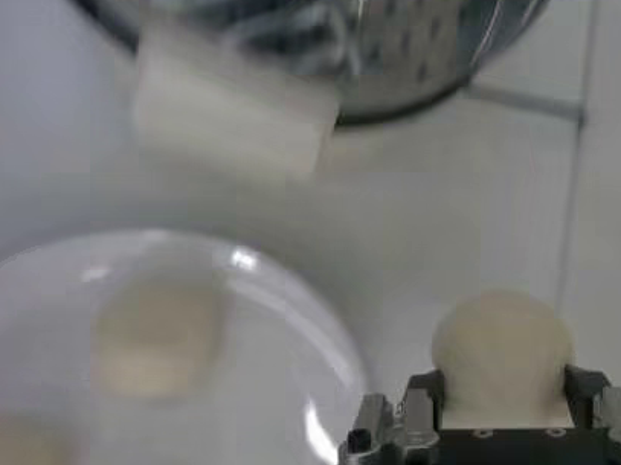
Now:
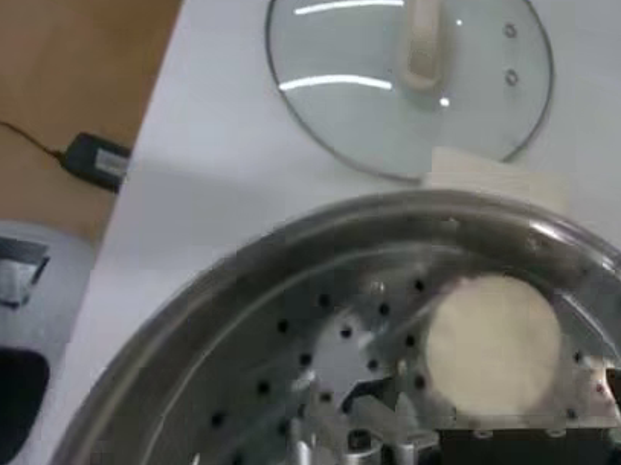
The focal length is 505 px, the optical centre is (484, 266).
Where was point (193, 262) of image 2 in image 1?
out of view
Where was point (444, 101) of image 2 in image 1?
out of view
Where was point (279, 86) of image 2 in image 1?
out of view
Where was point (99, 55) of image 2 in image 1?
out of view
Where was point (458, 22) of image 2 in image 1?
out of view
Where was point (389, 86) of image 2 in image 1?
out of view
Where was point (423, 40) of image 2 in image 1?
out of view
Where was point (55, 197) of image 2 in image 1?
out of view
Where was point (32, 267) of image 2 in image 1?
out of view
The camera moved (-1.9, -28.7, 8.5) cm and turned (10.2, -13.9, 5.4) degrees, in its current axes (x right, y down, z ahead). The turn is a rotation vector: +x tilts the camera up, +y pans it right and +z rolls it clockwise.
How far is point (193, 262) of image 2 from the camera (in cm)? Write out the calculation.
Same point in image 1: out of view, so can't triangulate
Depth ≈ 40.5 cm
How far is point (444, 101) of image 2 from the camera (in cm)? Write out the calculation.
Same point in image 1: out of view, so can't triangulate
Depth ≈ 49.6 cm
